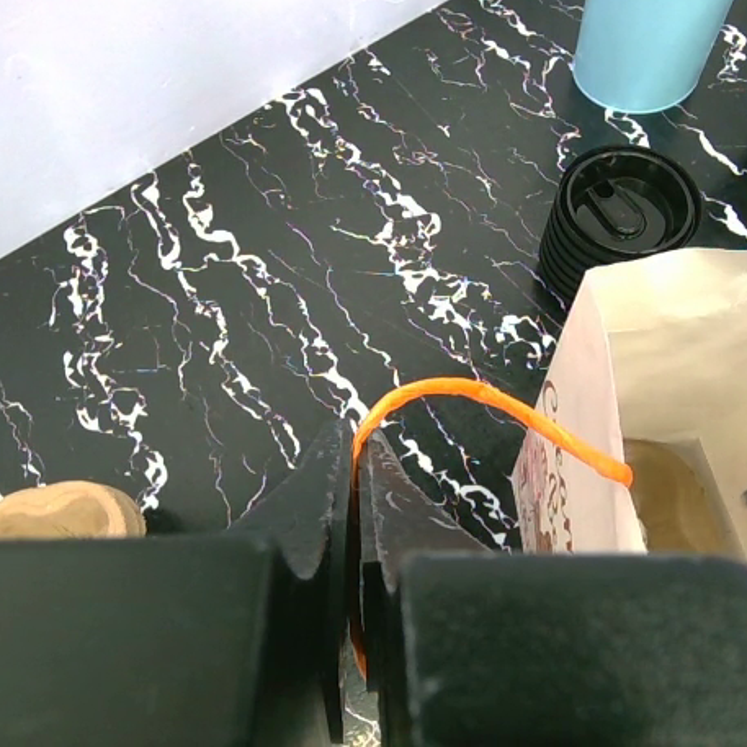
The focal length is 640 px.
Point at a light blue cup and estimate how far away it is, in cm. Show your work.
Position in the image: (654, 15)
Endpoints: (582, 18), (714, 42)
Apparent size = √((714 - 582)² + (42 - 18)²) = 134 px
Physical size ≈ 10.1 cm
Distance from the camera = focal length × physical size / apparent size = 640 × 10.1 / 134 = 48.2 cm
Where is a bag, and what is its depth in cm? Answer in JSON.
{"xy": [734, 362], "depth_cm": 26.1}
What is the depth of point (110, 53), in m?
0.48
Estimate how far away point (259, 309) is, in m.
0.51
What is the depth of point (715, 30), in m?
0.48
